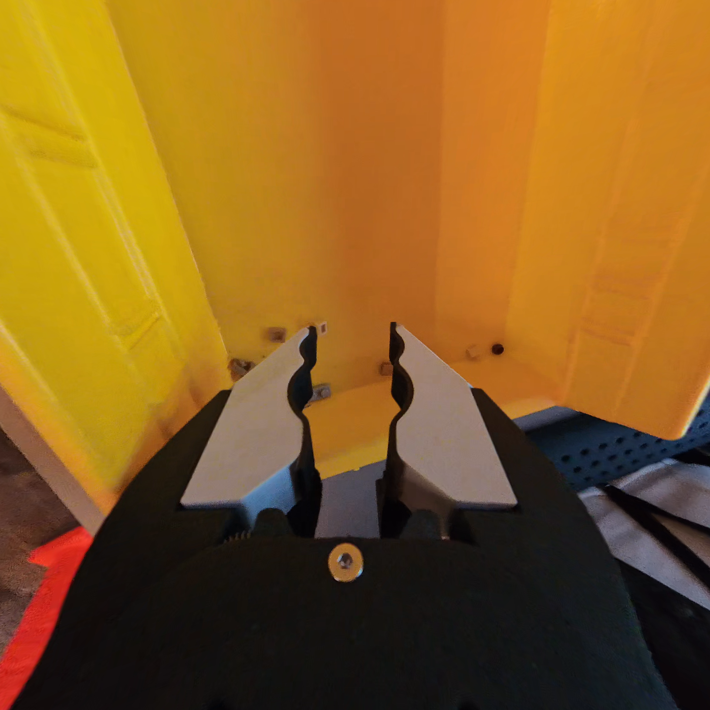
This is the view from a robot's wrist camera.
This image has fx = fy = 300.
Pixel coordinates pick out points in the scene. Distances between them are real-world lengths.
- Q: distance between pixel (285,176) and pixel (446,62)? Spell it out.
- nine centimetres
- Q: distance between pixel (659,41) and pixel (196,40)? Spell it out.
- seventeen centimetres
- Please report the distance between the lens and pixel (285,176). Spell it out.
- fourteen centimetres
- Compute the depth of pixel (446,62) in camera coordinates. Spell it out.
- fourteen centimetres
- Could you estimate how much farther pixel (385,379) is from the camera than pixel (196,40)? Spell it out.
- nine centimetres
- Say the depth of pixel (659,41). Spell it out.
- eleven centimetres
